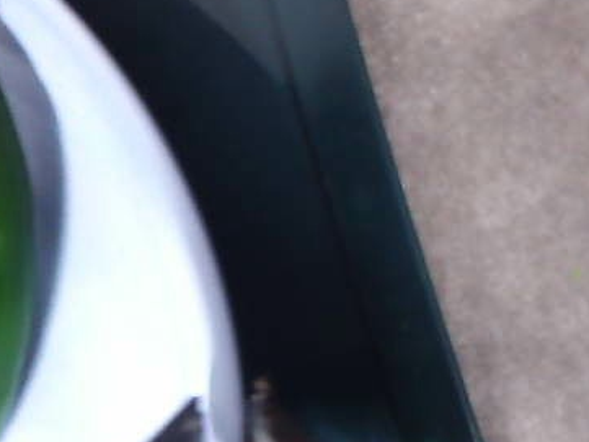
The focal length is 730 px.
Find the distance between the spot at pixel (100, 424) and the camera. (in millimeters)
154 millimeters.
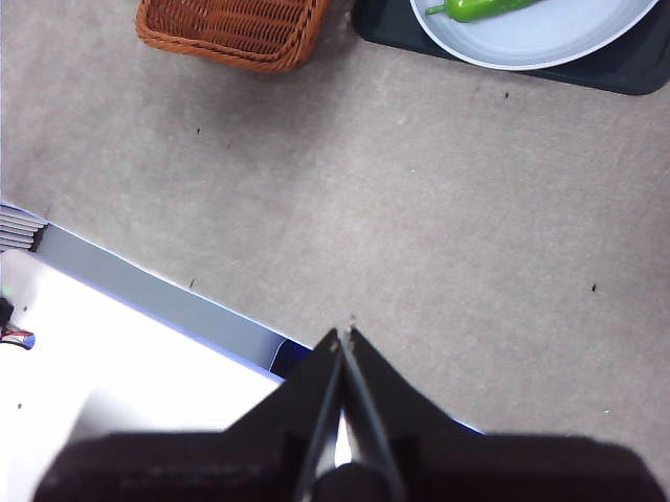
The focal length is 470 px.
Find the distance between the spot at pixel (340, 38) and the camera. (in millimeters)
447 millimeters.
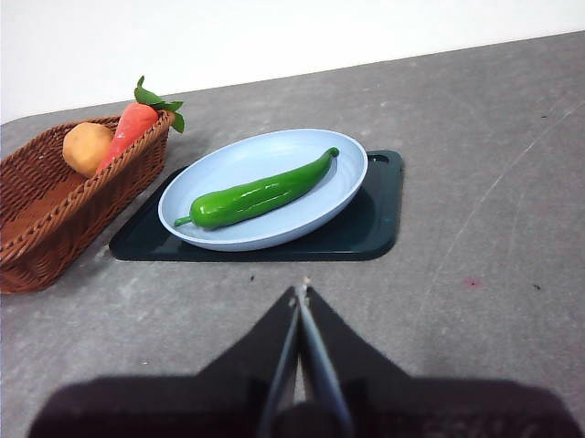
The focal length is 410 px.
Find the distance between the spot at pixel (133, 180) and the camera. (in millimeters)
452 millimeters.
